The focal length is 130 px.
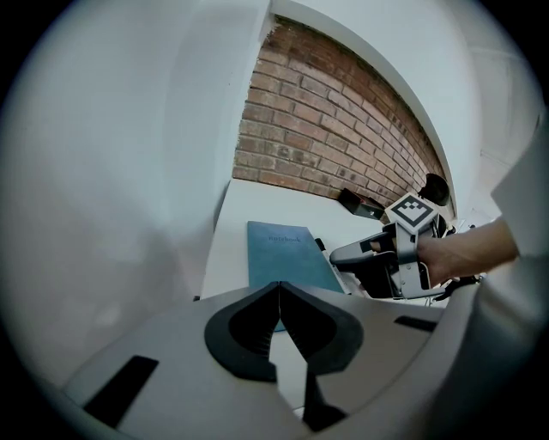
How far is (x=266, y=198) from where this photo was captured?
17.14 inches

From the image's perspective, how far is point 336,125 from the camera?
463 mm

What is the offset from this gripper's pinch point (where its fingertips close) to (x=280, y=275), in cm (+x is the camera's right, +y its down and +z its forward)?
(-0.2, 3.5, 8.0)

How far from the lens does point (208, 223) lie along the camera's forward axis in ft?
1.249

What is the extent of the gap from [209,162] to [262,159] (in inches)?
10.24

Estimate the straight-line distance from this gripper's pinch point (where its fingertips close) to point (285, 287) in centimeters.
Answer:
1.6

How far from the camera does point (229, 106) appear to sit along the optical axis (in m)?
0.257

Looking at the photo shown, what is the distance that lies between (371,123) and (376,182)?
1.156 feet

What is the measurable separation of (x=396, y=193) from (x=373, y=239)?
97.8cm

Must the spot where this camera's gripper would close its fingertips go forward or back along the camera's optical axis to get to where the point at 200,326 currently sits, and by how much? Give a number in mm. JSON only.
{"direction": "back", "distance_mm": 66}

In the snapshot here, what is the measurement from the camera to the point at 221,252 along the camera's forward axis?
20.5cm

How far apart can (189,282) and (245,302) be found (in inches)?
25.73

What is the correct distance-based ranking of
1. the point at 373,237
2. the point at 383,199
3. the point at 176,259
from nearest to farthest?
the point at 373,237 < the point at 176,259 < the point at 383,199

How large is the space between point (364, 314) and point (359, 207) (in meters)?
0.612

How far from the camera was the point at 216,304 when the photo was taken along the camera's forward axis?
6.6 cm

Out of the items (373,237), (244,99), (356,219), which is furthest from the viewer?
(356,219)

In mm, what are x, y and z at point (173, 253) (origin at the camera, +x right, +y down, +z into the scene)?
(-378, 129, 395)

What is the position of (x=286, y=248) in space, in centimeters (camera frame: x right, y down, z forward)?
(1.7, 5.9, 24.3)

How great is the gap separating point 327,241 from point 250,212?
212 millimetres

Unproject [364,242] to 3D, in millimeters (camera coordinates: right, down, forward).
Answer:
(138, 40, 182)

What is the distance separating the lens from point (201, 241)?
16.30 inches

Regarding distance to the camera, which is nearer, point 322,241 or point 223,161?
point 322,241

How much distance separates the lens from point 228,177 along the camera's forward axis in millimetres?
460

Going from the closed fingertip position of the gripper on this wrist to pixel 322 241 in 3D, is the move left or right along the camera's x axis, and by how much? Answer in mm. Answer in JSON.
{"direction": "right", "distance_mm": 106}

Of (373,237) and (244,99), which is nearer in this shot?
(373,237)

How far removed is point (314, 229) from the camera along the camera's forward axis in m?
0.355

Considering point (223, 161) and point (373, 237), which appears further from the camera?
point (223, 161)
